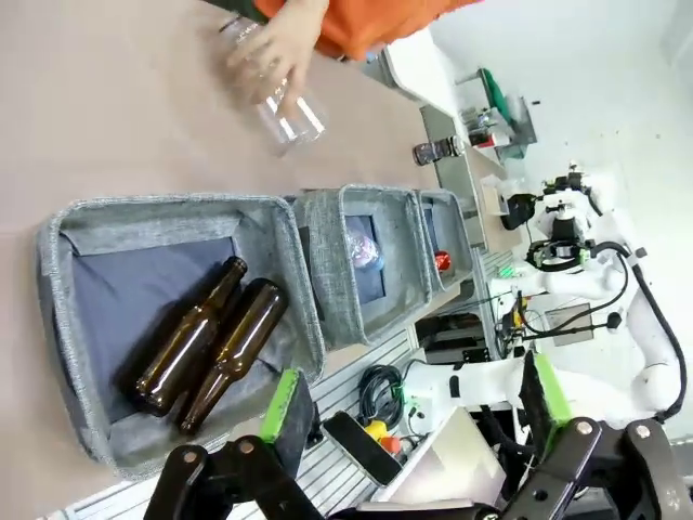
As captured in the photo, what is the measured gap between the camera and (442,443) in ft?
3.417

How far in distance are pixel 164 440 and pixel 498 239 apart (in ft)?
6.855

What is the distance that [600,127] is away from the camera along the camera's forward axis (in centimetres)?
316.4

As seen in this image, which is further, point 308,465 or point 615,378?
point 615,378

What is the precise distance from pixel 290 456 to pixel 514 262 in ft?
8.173

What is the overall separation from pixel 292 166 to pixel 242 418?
0.386 meters

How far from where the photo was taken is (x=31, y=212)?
0.900ft

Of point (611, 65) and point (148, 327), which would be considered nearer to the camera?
point (148, 327)

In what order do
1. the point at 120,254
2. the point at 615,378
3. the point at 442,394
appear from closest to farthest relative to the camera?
the point at 120,254 → the point at 442,394 → the point at 615,378

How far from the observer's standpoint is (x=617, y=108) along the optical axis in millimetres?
3030

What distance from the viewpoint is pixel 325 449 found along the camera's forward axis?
74.1cm

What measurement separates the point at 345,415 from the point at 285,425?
63.2cm

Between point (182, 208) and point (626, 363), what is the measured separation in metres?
4.124

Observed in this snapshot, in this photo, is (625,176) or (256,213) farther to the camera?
(625,176)

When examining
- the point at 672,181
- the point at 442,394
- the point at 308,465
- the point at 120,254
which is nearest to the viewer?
the point at 120,254

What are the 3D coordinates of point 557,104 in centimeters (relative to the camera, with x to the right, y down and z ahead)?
(213.8, -163.6, 336.0)

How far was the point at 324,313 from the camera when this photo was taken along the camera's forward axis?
52.1cm

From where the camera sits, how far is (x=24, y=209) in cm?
26.8

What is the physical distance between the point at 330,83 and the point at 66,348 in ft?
2.272

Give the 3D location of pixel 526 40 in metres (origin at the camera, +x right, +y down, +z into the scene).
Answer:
(1.744, -2.175, 3.083)

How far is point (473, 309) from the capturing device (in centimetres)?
204.4

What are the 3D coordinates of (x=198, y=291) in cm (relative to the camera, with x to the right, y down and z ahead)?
(-16.5, 2.9, 41.8)

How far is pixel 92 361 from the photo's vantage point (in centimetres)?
30.3
